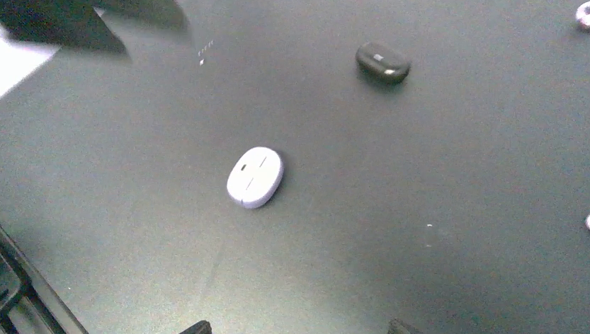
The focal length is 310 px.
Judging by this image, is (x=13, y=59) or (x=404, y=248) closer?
(x=404, y=248)

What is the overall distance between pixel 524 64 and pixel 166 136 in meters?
0.411

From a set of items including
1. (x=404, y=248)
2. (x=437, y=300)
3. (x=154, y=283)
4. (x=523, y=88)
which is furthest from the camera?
(x=523, y=88)

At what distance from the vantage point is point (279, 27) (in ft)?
1.421

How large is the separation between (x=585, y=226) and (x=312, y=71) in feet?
0.981

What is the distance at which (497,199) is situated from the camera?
0.870ft

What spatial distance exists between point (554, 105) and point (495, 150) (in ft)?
0.261

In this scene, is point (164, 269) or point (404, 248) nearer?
point (404, 248)

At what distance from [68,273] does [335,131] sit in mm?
307

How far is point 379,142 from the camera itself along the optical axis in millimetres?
313

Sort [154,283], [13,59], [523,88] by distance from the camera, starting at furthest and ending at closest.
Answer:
[13,59], [523,88], [154,283]

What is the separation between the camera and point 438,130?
30.8cm

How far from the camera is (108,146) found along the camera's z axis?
1.241 feet

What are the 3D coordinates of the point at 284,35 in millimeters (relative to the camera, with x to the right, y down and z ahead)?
(-15, -181, 422)

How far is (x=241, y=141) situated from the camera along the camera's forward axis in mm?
345

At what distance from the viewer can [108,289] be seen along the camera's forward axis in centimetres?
28.6

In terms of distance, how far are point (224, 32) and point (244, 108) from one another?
0.160 metres

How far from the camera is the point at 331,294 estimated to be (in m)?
0.252

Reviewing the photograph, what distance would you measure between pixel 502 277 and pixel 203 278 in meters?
0.247

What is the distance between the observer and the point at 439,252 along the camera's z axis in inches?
9.95

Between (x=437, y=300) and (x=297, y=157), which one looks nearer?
(x=437, y=300)

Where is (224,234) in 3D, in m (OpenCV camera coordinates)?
(-0.067, 0.065, 0.293)

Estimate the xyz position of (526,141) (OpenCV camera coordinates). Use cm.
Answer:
(21.7, -2.4, 28.6)
